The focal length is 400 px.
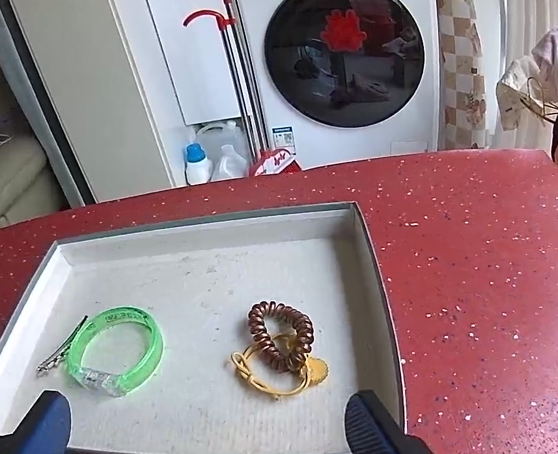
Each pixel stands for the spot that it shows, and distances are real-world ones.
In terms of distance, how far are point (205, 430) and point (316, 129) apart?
1.182 m

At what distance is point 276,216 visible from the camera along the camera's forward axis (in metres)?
0.343

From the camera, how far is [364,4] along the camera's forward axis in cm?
104.4

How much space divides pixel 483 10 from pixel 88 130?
4.473 ft

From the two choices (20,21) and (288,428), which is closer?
(288,428)

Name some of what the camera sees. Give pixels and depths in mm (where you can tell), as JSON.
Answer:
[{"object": "red speckled table", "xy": [510, 315], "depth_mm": 267}, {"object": "yellow cord bracelet", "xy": [269, 377]}, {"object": "brown coil hair tie", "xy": [280, 336]}, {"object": "green bangle", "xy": [119, 354]}, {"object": "grey tray", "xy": [389, 341], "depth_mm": 231}, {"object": "silver hair clip", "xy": [60, 351], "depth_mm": 275}]

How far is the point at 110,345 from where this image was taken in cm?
28.2

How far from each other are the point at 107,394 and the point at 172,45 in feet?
3.830

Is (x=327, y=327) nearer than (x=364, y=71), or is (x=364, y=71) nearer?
(x=327, y=327)

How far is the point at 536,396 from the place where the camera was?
21.2 centimetres

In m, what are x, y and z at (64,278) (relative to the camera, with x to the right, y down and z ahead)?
(-0.212, 0.047, 0.356)

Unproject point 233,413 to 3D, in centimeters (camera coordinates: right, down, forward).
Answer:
(-2.6, 11.5, 22.9)

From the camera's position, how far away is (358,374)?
0.244 metres

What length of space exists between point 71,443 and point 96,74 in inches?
36.38

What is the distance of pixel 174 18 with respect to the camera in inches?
43.30

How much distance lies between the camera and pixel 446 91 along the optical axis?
1.254 metres

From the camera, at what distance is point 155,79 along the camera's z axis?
1064 millimetres

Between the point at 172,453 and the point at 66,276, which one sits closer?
the point at 172,453
